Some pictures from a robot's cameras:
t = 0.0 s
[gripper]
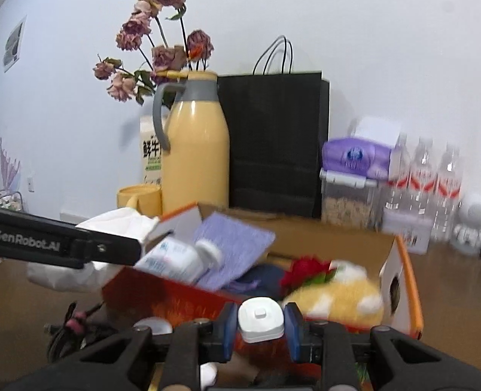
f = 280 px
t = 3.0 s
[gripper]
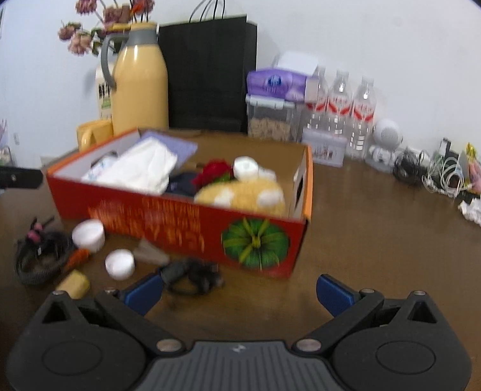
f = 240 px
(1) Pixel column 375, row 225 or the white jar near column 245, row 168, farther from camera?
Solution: It would be pixel column 375, row 225.
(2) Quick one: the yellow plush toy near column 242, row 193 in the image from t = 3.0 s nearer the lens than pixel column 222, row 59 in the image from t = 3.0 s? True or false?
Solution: true
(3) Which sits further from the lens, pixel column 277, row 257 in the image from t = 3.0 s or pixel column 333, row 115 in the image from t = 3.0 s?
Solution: I'd go with pixel column 333, row 115 in the image from t = 3.0 s.
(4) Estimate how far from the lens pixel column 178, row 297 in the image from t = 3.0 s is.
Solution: About 18.7 cm.
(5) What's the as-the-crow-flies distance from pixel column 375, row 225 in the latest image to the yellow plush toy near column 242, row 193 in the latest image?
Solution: Roughly 21.0 cm in a straight line.
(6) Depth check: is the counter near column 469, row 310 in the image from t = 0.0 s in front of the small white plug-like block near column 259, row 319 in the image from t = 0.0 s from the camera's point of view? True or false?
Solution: false
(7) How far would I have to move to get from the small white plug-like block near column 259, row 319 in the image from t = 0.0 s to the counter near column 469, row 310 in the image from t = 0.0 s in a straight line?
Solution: ~35.3 cm
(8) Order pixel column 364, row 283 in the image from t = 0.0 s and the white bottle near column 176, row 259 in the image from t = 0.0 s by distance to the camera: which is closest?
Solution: The closer one is pixel column 364, row 283 in the image from t = 0.0 s.
